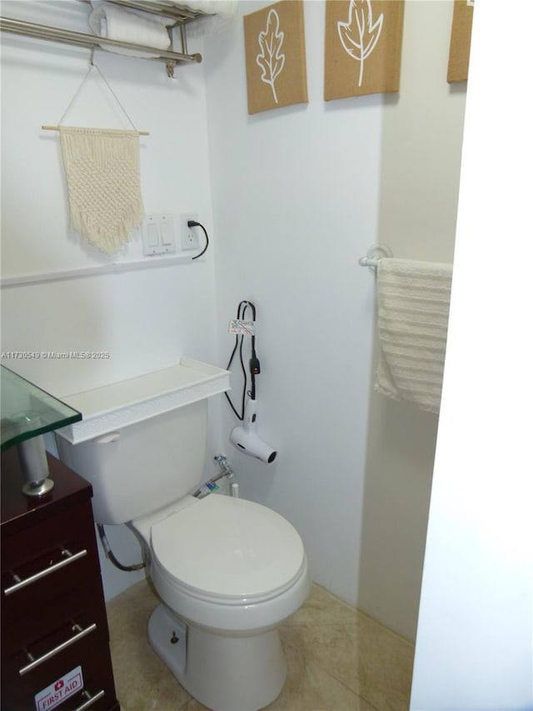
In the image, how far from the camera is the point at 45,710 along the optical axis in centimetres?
116

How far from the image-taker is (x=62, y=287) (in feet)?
4.70

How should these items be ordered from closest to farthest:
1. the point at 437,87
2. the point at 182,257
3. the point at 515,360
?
the point at 515,360 < the point at 437,87 < the point at 182,257

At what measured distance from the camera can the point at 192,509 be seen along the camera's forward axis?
1.55 meters

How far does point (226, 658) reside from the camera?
55.6 inches

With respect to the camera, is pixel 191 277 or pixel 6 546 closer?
pixel 6 546

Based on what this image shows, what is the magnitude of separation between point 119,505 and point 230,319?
2.37ft

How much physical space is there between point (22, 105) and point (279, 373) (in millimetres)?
1041

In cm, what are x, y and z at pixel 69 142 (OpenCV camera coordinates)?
(-51, -55, 134)

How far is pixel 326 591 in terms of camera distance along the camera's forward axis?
184cm

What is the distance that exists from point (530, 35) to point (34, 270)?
1263mm

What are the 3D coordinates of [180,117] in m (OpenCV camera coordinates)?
(-0.27, -0.74, 1.62)

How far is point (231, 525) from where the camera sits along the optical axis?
147 centimetres

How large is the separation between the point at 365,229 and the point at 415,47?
16.9 inches

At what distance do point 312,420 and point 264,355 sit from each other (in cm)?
28

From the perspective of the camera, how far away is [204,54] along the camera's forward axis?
1.65m

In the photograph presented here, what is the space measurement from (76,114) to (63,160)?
0.14m

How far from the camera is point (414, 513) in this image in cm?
151

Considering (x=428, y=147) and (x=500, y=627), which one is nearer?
(x=500, y=627)

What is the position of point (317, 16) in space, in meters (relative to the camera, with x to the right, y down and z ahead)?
(0.13, -0.87, 1.34)

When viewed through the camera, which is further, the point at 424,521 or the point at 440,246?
the point at 424,521

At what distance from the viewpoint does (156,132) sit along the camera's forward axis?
1.56 meters

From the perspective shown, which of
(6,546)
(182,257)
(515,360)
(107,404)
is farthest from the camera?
(182,257)
